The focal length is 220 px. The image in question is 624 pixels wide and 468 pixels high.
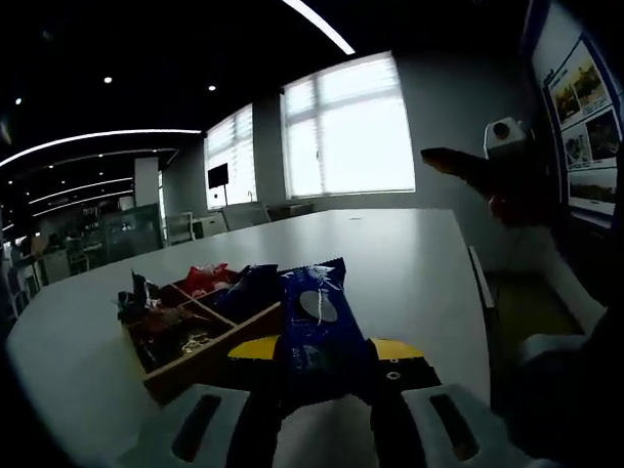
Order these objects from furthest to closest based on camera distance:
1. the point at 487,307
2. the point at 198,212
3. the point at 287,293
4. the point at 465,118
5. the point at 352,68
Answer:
the point at 198,212
the point at 352,68
the point at 465,118
the point at 487,307
the point at 287,293

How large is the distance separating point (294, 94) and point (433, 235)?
2938mm

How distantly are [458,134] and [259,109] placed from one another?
2.907 meters

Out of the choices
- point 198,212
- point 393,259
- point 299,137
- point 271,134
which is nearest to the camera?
point 393,259

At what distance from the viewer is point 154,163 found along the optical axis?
4226mm

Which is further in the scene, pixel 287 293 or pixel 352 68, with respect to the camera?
pixel 352 68

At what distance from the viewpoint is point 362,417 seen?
0.108m

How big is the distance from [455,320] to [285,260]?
0.410 metres

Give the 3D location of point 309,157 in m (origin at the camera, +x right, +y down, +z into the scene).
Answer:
(-0.033, -1.014, 2.714)

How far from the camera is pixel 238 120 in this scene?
3.434 metres

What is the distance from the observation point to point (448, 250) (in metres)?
0.462

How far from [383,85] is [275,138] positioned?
1.713 m

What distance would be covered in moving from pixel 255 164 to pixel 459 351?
138.31 inches

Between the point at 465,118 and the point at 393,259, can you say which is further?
the point at 465,118

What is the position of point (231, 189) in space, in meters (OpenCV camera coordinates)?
(-1.542, -0.839, 3.826)

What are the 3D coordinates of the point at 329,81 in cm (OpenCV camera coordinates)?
(20.5, -202.7, 231.7)

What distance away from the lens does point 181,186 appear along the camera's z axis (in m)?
4.845

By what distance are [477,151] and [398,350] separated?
7.638ft

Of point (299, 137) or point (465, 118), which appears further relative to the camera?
point (299, 137)

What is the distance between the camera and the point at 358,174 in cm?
239.4

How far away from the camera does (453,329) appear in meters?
0.184

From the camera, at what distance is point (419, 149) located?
6.234 feet

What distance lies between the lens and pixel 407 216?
1200 millimetres
